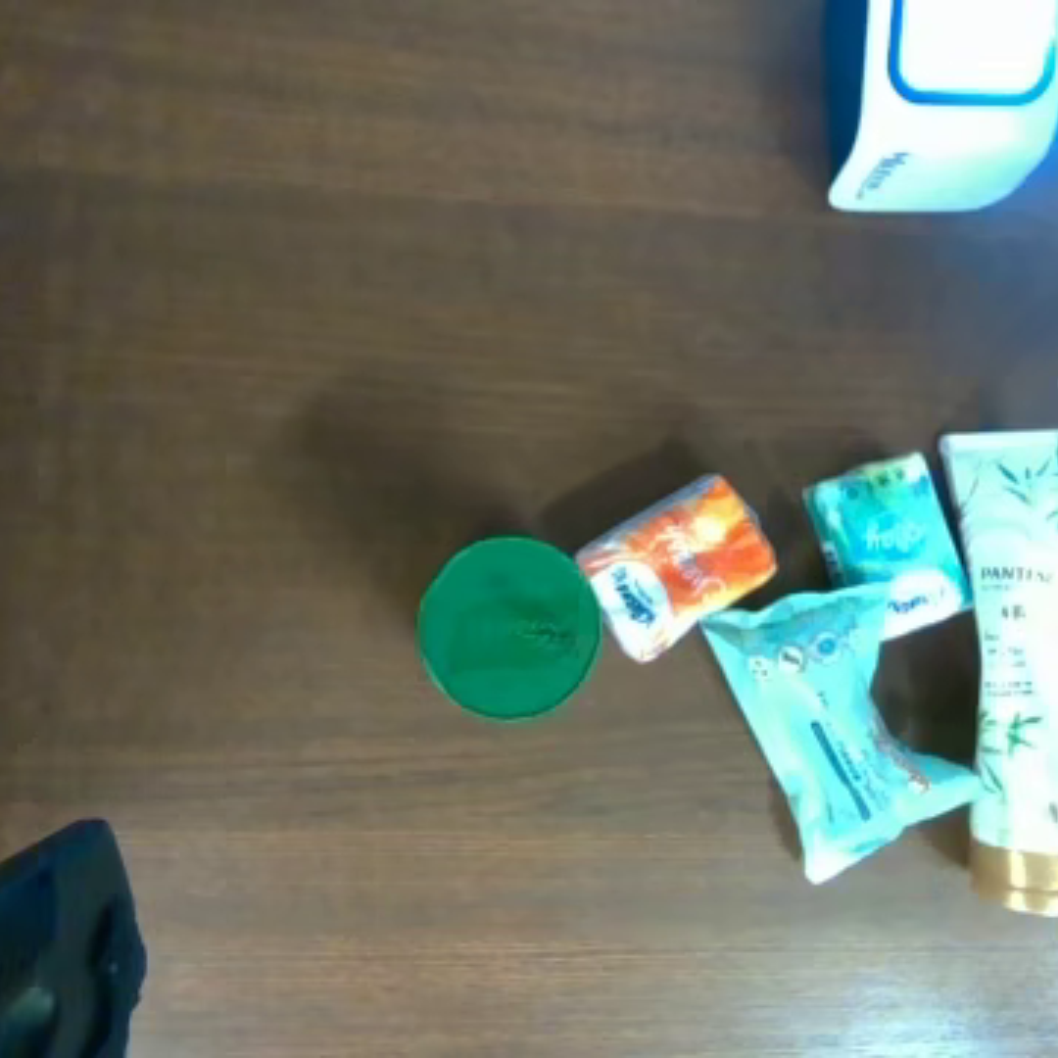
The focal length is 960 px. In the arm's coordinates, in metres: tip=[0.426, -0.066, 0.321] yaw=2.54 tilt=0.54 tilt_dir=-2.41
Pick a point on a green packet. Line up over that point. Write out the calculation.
Green packet: pixel (880, 524)
Where the gripper would land: (507, 671)
Offset right in the picture ≈ 0.163 m
Offset up in the picture ≈ 0.059 m
Picture right, in the arm's axes = (cos(yaw), sin(yaw)) = (cos(2.54), sin(2.54)) = (-0.824, 0.566)
Picture up, in the arm's axes = (-sin(yaw), cos(yaw)) = (-0.566, -0.824)
Move = offset right * picture right + offset up * picture up = 0.163 * (-0.824, 0.566) + 0.059 * (-0.566, -0.824) = (-0.168, 0.044) m
Target = tip + move = (0.426, -0.066) + (-0.168, 0.044) = (0.258, -0.022) m
Distance to move = sqrt((-0.168)^2 + 0.044^2) = 0.174 m
Lined up before the move (within 0.02 m)? 0.174 >= 0.02, so no
